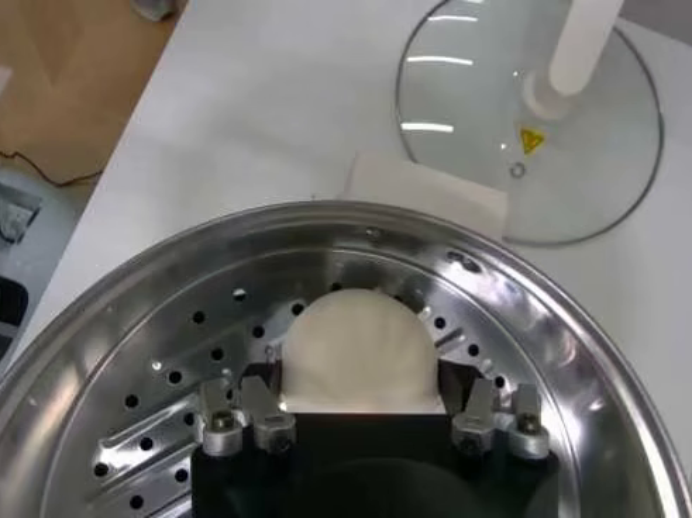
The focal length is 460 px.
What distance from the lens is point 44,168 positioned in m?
1.144

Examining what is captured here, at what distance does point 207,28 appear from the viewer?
456 mm

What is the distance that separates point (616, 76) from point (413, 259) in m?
0.412

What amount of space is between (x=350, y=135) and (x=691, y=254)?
0.357 metres

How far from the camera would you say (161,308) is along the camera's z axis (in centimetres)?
23.2

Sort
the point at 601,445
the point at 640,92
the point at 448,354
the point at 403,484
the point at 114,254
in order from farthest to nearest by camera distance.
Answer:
the point at 640,92
the point at 114,254
the point at 448,354
the point at 601,445
the point at 403,484

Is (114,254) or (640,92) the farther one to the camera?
(640,92)

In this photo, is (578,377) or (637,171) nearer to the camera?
(578,377)

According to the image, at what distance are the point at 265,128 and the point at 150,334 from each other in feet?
0.858

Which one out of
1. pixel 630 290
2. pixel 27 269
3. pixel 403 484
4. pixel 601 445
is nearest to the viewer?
pixel 403 484

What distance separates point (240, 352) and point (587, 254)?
0.354 m

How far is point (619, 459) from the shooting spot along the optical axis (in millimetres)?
202

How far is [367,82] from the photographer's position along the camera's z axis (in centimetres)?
46.1

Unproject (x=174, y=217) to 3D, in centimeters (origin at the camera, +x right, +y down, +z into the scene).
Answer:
(-15.5, -3.7, 41.1)

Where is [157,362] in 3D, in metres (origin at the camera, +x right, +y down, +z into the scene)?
(-0.099, 0.054, 0.239)

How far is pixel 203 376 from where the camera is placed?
24.2 centimetres

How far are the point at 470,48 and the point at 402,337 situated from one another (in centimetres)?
37.2

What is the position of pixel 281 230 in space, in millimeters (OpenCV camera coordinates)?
(-34, -15, 243)

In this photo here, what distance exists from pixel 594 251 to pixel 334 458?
1.309 ft

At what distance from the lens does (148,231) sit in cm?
40.5

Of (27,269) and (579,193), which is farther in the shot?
(27,269)

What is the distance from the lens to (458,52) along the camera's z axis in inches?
18.86

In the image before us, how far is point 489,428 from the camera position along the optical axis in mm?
153
